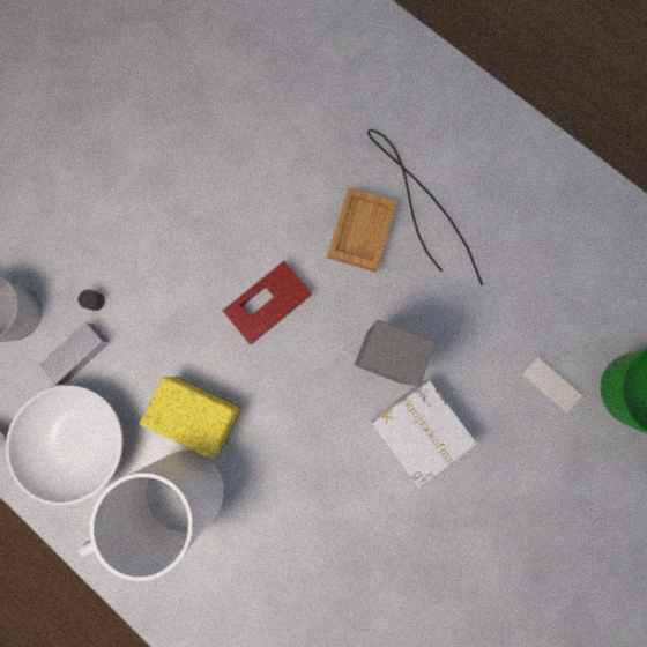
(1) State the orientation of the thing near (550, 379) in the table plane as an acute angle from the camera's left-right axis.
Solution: 42 degrees.
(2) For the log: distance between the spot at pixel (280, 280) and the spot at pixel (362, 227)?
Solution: 117 millimetres.
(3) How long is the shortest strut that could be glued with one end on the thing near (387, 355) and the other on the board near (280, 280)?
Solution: 78 millimetres.
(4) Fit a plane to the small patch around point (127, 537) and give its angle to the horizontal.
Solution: 90 degrees.
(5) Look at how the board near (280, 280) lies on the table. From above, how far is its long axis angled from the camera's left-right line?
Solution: 40 degrees.
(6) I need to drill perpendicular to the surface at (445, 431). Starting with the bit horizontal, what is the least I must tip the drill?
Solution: 90 degrees.
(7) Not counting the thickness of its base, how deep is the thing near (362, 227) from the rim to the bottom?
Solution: 8 millimetres.
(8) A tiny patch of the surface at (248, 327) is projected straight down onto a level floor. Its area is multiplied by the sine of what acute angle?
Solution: 90 degrees.
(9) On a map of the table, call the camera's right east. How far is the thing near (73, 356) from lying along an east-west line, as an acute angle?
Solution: 44 degrees.
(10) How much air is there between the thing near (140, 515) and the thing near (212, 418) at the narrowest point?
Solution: 10 millimetres.
